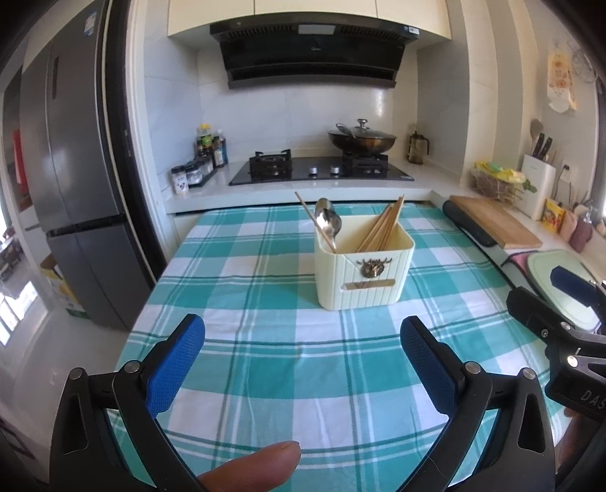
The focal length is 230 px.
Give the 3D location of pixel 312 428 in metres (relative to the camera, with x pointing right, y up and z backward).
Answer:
(0.015, -0.226, -0.234)

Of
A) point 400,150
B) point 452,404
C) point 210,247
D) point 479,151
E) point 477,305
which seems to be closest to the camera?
point 452,404

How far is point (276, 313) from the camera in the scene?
405 mm

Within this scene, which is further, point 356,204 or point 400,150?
point 400,150

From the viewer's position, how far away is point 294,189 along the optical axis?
2.522 ft

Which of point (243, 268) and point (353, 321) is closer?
point (353, 321)

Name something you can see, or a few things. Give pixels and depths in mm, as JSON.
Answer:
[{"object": "cream ribbed utensil holder", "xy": [363, 273], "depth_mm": 356}, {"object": "teal checked tablecloth", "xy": [264, 359], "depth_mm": 328}]

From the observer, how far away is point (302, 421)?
24.4cm

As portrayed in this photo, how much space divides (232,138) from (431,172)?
42.21 inches

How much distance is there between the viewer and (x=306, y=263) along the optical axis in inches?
20.78

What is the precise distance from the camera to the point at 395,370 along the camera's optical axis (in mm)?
296

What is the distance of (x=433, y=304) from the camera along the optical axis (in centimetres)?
39.7

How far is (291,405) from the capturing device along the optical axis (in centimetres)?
26.4

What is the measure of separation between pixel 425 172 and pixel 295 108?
0.76 meters

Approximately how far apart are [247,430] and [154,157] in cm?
85.1

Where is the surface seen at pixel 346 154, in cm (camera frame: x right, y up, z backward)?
(21.3, 44.7, -101.5)

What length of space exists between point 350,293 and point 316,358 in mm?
123

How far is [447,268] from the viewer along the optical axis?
1.581 feet
